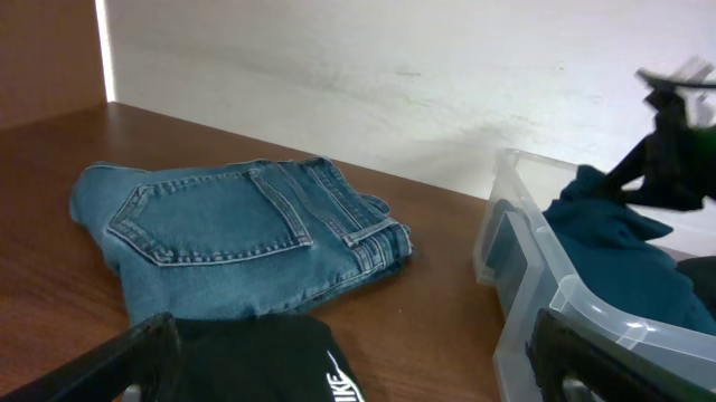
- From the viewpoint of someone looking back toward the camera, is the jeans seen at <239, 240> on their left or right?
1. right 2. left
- 1
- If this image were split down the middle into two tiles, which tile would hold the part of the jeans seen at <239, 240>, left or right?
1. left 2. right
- 1
